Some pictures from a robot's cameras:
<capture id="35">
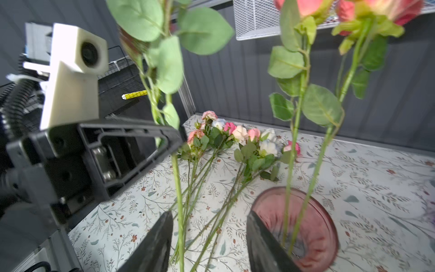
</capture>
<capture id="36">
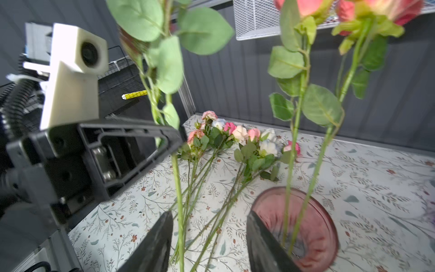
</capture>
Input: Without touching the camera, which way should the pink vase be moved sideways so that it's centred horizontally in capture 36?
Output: left
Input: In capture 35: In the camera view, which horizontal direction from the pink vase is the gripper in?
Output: left
